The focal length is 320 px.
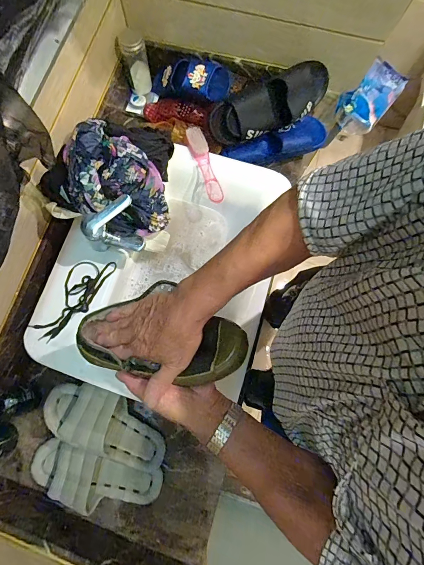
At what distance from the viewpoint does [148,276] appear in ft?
2.49

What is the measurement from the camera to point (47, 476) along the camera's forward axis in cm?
69.0

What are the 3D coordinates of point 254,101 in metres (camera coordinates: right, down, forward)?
(0.094, -0.412, 0.691)

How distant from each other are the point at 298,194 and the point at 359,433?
0.25 meters

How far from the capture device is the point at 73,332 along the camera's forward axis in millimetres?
645

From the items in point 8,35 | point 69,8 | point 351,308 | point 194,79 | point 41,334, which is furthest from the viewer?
point 194,79

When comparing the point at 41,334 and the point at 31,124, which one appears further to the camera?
the point at 41,334

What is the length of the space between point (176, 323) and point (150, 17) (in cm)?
74.3

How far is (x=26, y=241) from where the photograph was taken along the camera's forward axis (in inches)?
25.66

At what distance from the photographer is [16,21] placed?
1.300 ft

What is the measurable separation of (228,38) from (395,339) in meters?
0.78

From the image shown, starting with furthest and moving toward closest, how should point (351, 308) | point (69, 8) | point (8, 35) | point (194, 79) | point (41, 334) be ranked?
point (194, 79) > point (41, 334) > point (69, 8) > point (8, 35) > point (351, 308)

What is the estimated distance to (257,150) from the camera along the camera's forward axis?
76.8 centimetres

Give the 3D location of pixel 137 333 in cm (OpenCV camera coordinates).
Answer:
(-10.2, 6.7, 42.8)

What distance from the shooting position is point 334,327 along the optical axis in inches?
14.37

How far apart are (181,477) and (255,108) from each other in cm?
83.0

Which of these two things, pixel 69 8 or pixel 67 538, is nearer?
pixel 69 8

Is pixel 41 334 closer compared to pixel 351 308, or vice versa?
pixel 351 308

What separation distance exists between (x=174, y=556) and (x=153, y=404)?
48.9 centimetres

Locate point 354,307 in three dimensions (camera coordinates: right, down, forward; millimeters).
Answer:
(139, 23, 326)

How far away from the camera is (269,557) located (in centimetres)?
76.3

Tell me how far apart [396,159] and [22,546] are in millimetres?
843

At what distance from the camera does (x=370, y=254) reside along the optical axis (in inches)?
13.49
